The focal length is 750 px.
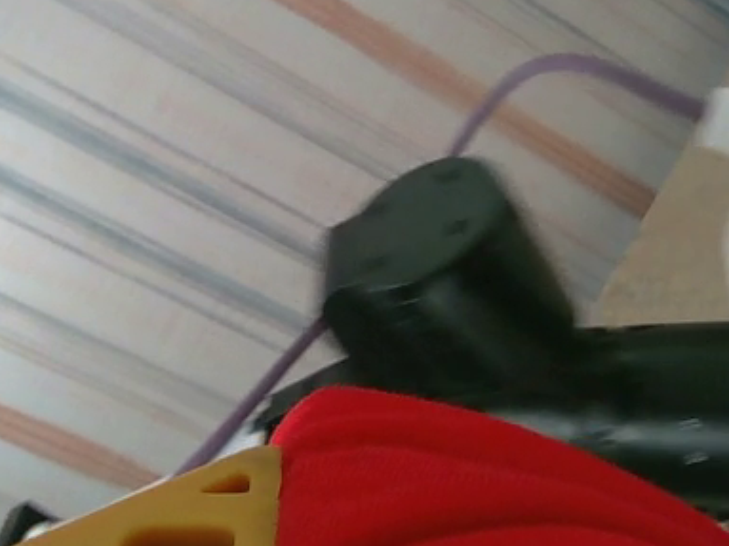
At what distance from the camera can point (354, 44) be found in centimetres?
74.2

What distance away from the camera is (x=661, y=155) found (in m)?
0.855

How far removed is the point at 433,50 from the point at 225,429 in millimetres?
452

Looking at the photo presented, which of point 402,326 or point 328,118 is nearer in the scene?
point 402,326

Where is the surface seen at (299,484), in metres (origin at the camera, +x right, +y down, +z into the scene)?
(-0.007, 0.022, 0.079)

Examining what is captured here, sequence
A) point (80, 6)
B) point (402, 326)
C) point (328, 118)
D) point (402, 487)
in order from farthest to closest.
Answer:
point (328, 118), point (80, 6), point (402, 326), point (402, 487)

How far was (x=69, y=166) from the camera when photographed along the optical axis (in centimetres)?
70.2

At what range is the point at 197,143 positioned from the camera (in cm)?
72.8

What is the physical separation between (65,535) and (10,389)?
0.758 metres

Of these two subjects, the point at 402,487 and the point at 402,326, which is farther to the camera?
the point at 402,326

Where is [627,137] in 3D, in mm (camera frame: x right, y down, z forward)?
(286, -149, 840)

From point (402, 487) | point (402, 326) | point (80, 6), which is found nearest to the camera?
point (402, 487)

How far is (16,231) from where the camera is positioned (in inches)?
27.76

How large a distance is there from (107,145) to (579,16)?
507 mm

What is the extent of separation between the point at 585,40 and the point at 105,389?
62.3cm

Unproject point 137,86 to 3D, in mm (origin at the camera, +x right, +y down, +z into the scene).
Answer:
(-220, -181, 700)

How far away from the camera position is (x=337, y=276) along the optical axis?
0.238 meters

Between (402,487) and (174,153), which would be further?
(174,153)

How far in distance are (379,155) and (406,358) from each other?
0.558m

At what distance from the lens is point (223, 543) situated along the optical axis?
0.238 ft

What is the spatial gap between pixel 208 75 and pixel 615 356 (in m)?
0.563

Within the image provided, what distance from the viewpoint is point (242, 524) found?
7.3 centimetres

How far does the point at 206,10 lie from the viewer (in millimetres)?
698
